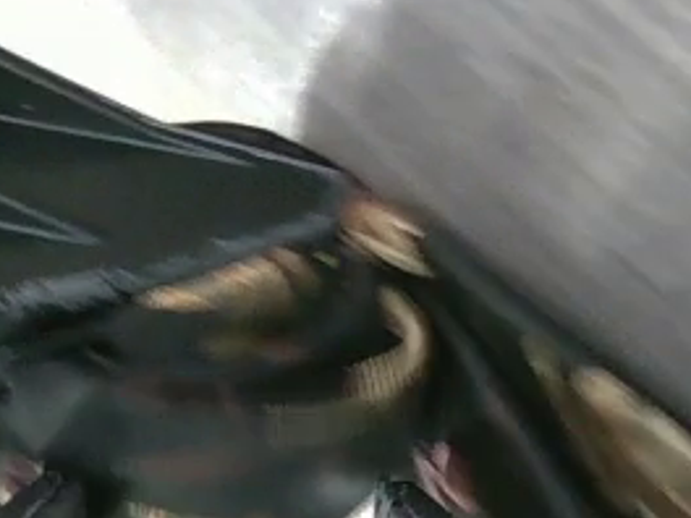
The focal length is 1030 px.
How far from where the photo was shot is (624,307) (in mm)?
124

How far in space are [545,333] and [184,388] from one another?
0.05 meters

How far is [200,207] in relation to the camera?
0.14 meters

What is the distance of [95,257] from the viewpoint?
134 millimetres

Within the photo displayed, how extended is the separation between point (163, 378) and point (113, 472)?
0.051ft

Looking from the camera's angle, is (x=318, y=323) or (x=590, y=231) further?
(x=318, y=323)

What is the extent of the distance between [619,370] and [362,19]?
0.185 feet

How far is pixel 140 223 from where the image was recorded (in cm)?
14.1

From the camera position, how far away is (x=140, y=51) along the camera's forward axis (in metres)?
0.20

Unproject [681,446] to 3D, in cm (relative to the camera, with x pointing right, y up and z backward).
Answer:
(3.9, -2.2, -12.2)

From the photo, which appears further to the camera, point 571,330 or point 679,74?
point 571,330

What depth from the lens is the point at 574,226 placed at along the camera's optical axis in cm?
12.5

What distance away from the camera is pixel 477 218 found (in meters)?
0.14

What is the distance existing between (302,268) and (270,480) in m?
0.03

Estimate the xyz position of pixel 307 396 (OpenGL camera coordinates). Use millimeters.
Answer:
(-5, -19, -138)

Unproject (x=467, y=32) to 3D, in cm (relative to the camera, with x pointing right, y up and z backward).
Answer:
(1.4, 2.6, -12.6)

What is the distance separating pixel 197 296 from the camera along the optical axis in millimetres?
136

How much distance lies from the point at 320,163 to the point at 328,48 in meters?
0.02

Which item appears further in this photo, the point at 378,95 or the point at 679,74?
the point at 378,95

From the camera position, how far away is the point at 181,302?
0.14m

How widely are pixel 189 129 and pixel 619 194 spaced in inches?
2.90
